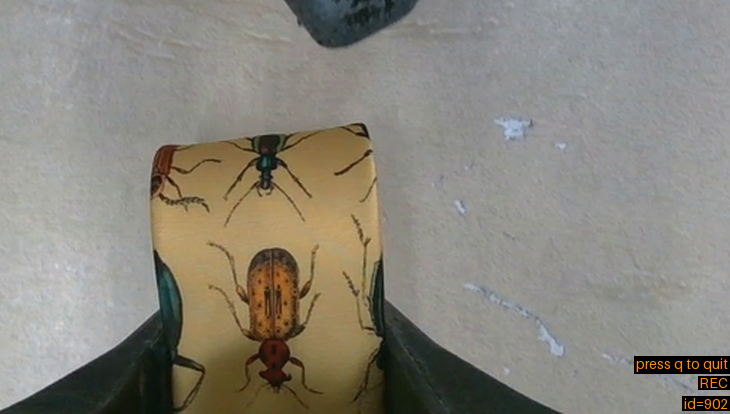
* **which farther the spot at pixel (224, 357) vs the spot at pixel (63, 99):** spot at pixel (63, 99)
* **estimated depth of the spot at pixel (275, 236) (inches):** 4.4
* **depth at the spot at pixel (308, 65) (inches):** 5.9
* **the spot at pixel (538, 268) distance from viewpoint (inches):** 6.3
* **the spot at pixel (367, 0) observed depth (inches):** 2.8
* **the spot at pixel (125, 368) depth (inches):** 3.6
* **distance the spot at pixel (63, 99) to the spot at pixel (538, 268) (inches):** 4.8
